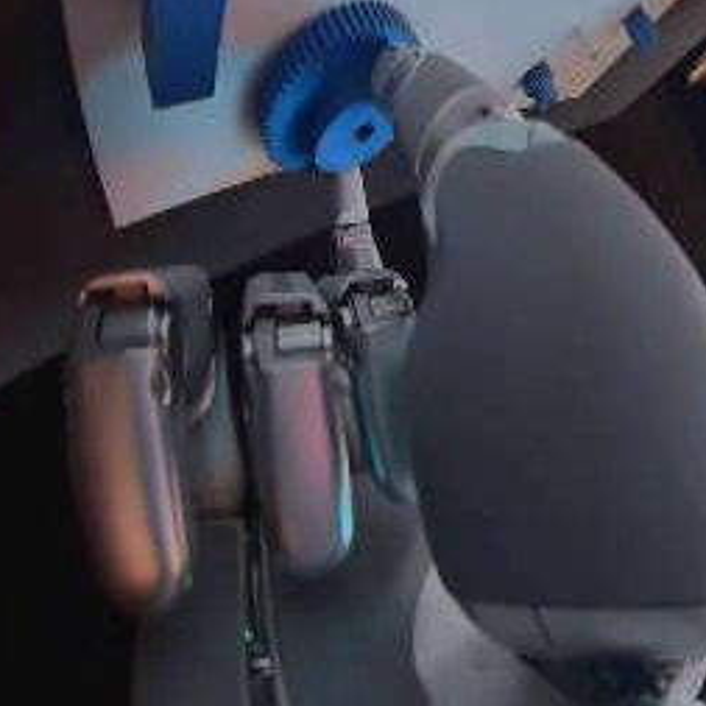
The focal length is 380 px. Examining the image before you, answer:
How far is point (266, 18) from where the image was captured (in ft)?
0.27

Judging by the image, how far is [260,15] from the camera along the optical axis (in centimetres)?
8.0

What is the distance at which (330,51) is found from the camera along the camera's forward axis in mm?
92

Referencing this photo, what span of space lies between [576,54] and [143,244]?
0.943 feet

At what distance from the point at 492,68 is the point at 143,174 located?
0.561ft

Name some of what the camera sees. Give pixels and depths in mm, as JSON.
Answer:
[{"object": "small blue block", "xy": [182, 4], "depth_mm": 46}, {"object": "gear", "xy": [336, 90], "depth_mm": 106}]

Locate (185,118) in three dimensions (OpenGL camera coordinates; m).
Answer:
(-0.054, 0.053, -0.102)

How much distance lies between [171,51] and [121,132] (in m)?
0.05

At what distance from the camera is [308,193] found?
0.22 m

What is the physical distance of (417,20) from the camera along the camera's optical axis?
0.353ft

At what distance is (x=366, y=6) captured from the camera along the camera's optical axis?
0.09m

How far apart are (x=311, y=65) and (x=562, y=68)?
22.1 cm

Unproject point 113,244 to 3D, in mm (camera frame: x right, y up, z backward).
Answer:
(-107, 31, -149)

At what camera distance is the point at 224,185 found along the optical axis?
5.89 inches

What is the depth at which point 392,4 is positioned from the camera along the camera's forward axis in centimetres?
9.5
